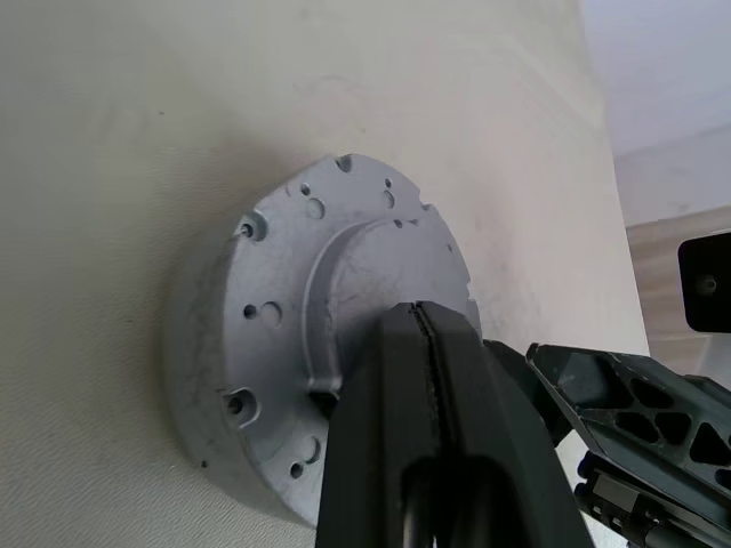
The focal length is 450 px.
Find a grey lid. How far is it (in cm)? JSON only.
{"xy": [291, 344], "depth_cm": 9.2}
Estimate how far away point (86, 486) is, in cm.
8.9
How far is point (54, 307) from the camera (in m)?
0.09
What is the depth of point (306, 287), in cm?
9.8
